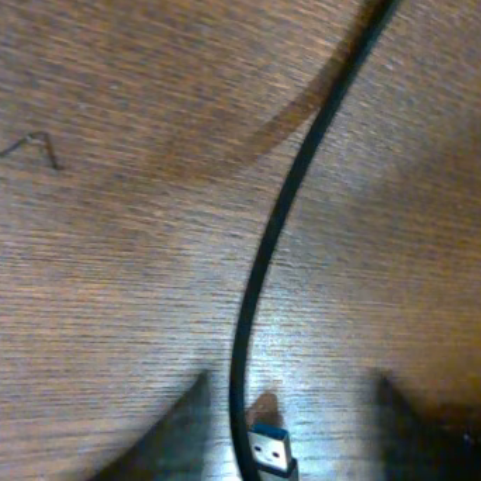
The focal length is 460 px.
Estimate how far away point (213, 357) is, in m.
0.12
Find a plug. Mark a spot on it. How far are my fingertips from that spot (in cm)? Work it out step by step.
Where the fingertips would meet: pixel (299, 390), depth ~ 9.5 cm
Plug: pixel (269, 438), depth ~ 14.0 cm
Ahead = object depth - fingertip depth = 14.0 - 9.5 = 4.5 cm
Right of the fingertips ~ -1.0 cm
Down from the fingertips ~ 3.1 cm
Straight-line distance = sqrt(ahead**2 + right**2 + down**2) = sqrt(4.5**2 + (-1.0)**2 + 3.1**2) = 5.6 cm
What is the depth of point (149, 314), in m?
0.11
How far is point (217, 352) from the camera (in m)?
0.12
